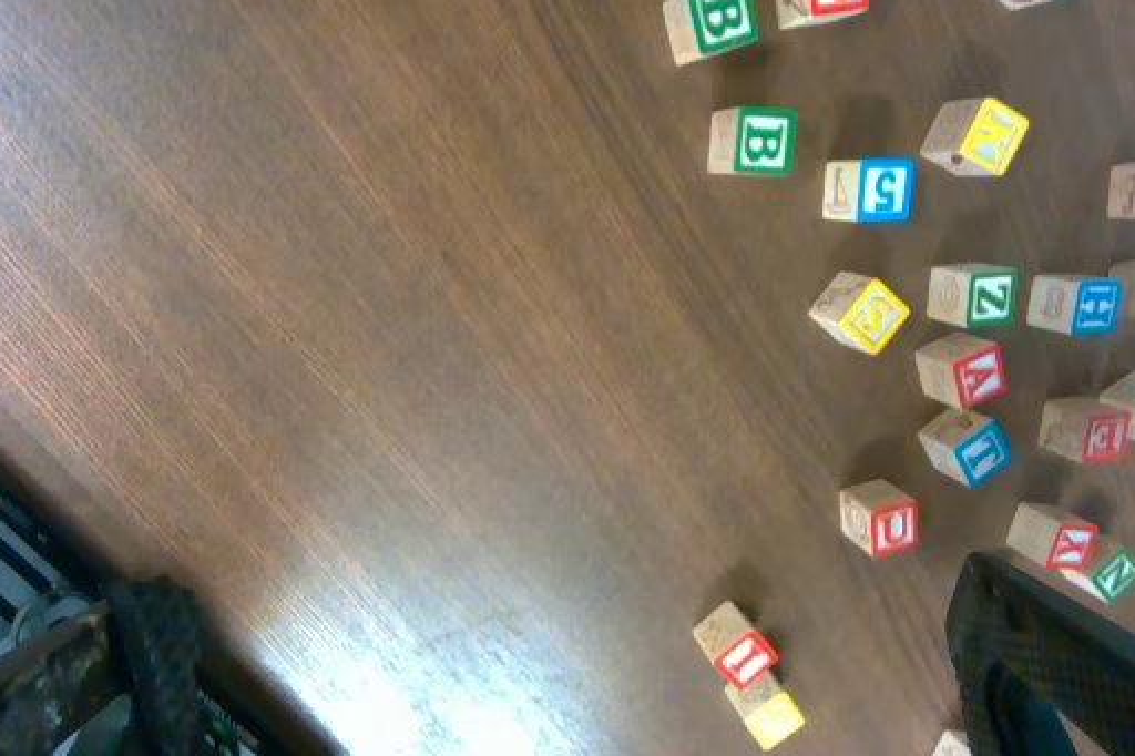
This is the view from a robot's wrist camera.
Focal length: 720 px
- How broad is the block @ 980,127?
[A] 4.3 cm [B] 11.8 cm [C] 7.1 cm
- [A]
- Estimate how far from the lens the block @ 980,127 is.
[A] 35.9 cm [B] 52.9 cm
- [A]
